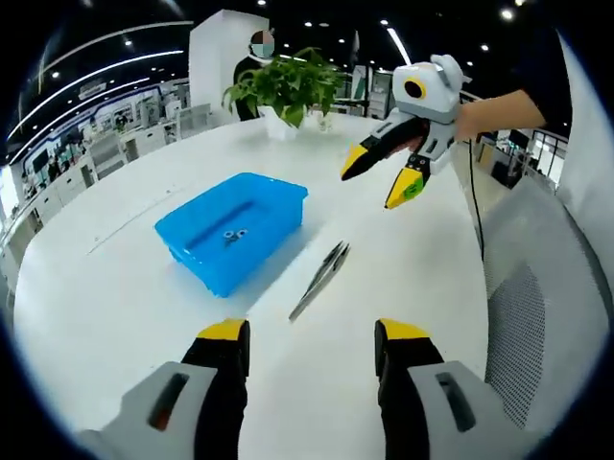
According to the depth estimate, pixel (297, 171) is 0.44 m from the camera.
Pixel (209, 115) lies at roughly 2.11 m from the camera.
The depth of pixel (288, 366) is 0.14 m.
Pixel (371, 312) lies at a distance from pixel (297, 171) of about 0.35 m.
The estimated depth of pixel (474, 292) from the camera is 0.19 m.
